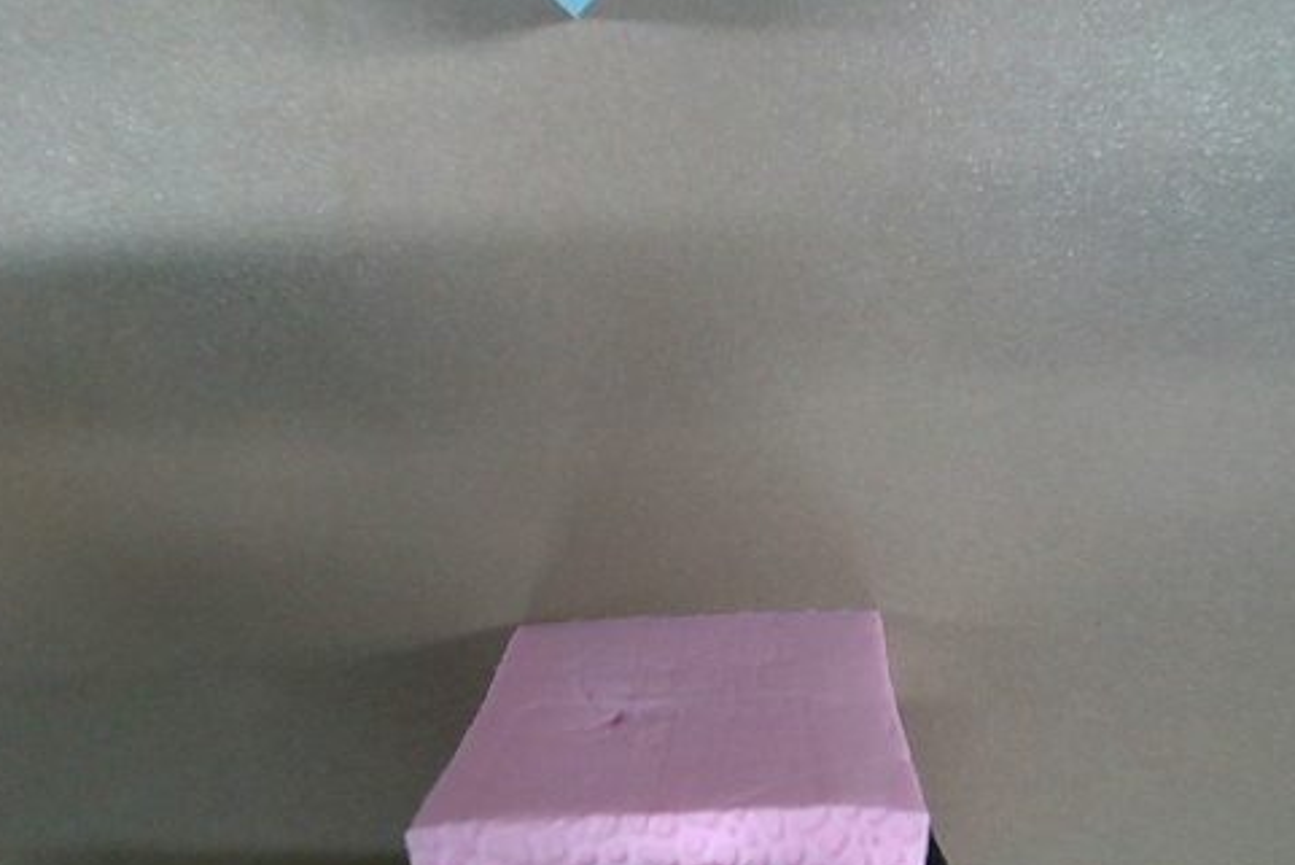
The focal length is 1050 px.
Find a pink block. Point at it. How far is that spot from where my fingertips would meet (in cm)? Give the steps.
Where the fingertips would meet: pixel (694, 812), depth ≈ 16.4 cm
Pink block: pixel (669, 834), depth ≈ 11.3 cm
Forward = object depth - fingertip depth = 11.3 - 16.4 = -5.1 cm
Right of the fingertips ≈ 0.1 cm
Down from the fingertips ≈ -1.6 cm
Total distance = sqrt(forward^2 + right^2 + down^2) = sqrt((-5.1)^2 + 0.1^2 + (-1.6)^2) = 5.3 cm
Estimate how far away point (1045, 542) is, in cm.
17.1
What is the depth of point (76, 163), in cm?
15.7
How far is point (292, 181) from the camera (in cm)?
15.8
